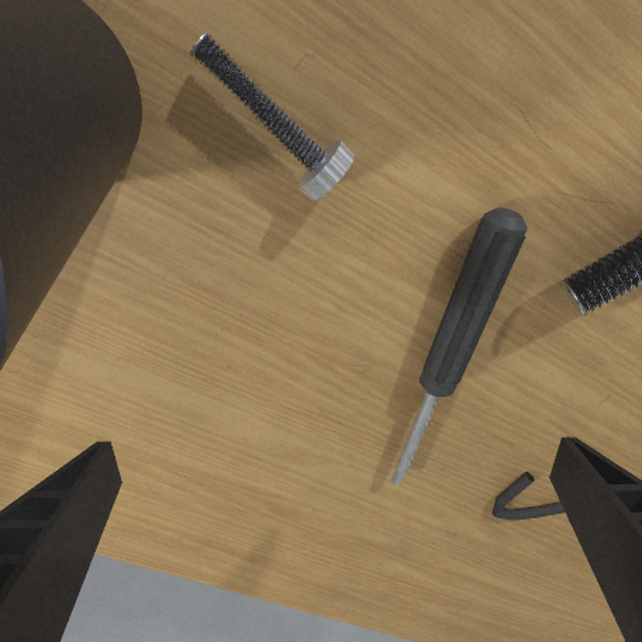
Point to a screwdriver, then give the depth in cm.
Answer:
(465, 317), 17.3 cm

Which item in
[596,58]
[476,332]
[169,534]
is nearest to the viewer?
[596,58]

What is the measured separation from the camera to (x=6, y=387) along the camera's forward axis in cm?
20.8

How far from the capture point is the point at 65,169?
8.4cm

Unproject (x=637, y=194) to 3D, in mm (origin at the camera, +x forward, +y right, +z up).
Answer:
(165, 109, 44)

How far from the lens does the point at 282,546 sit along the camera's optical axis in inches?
10.87

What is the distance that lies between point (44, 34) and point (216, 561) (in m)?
0.274

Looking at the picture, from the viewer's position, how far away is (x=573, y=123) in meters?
0.152

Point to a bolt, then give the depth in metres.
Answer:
[282,126], 0.140 metres

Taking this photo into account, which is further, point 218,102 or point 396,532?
point 396,532

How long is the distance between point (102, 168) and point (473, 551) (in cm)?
28.1

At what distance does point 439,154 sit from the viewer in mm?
156

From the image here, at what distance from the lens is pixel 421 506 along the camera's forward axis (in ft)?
0.846

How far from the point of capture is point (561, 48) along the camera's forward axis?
140mm

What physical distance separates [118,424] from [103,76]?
0.156 m

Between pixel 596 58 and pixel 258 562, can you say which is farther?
pixel 258 562

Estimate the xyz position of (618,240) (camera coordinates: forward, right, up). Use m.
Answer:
(0.174, 0.109, 0.030)

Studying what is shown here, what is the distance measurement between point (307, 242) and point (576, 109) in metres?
0.096

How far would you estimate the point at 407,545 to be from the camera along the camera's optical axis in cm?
27.8
